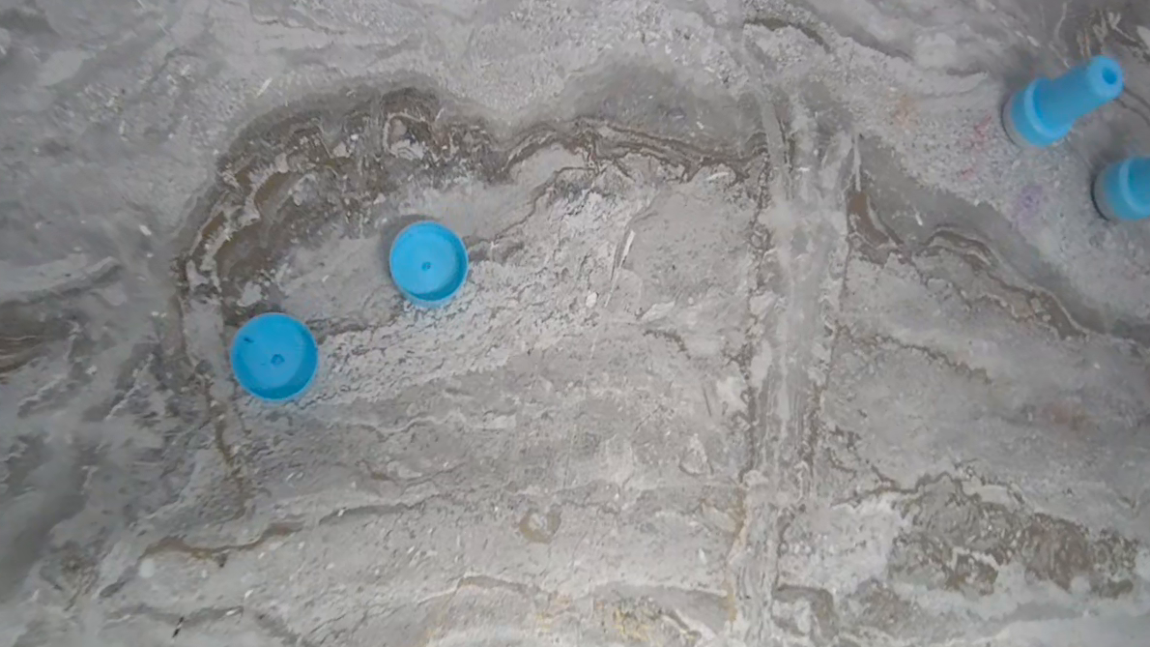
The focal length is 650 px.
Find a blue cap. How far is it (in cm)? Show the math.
Location: (272, 352)
Endpoints: (235, 336), (314, 378)
Span in pixels = √((314 - 235)² + (378 - 336)²) = 89 px
Actual span ≈ 2.7 cm
Depth = focal length · actual span / span in pixels = 650 · 2.7 / 89 = 19.7 cm
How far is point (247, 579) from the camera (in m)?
0.203
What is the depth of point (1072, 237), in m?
0.285
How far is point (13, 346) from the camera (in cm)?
19.7
